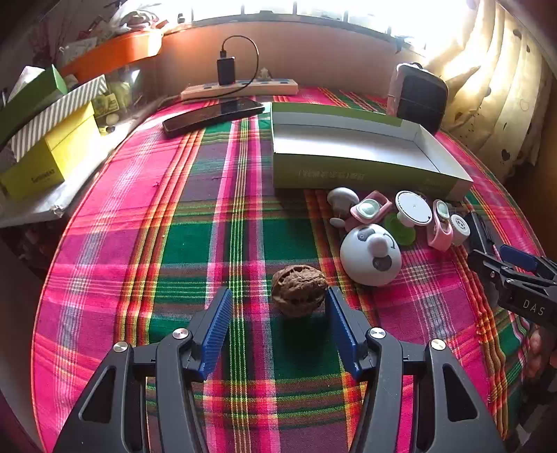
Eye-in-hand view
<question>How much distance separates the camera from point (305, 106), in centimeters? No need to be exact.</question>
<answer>25 centimeters</answer>
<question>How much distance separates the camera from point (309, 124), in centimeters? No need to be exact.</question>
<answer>27 centimeters</answer>
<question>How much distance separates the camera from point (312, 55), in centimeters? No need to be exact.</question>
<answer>42 centimeters</answer>
